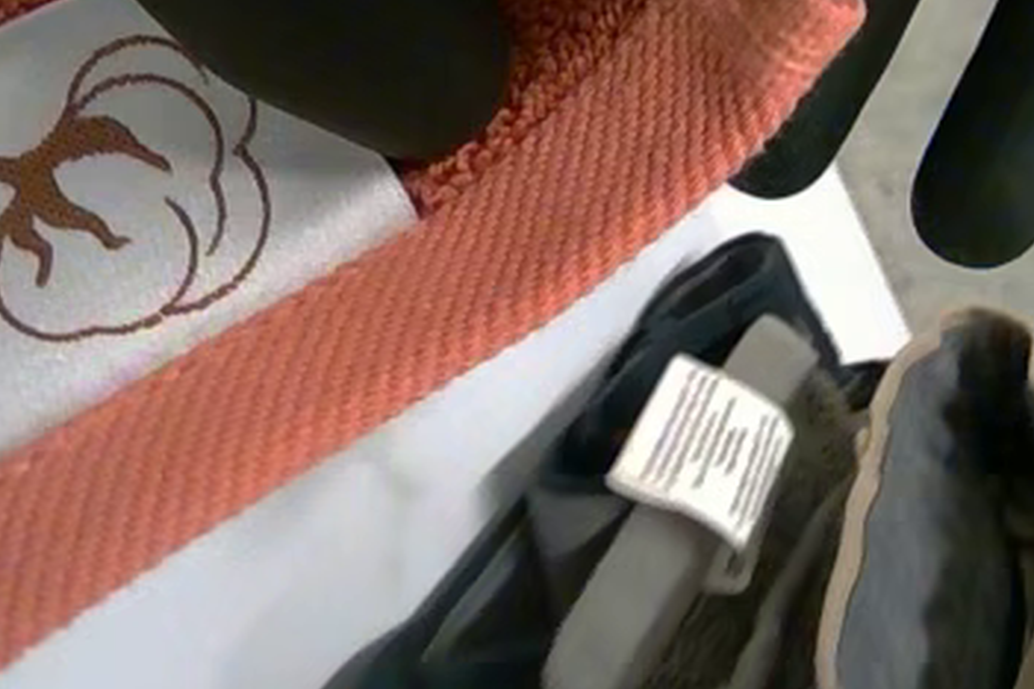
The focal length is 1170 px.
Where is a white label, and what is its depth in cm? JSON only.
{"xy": [708, 446], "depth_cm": 23.8}
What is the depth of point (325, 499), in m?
0.227
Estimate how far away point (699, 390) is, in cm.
25.5
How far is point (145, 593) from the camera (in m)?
0.188
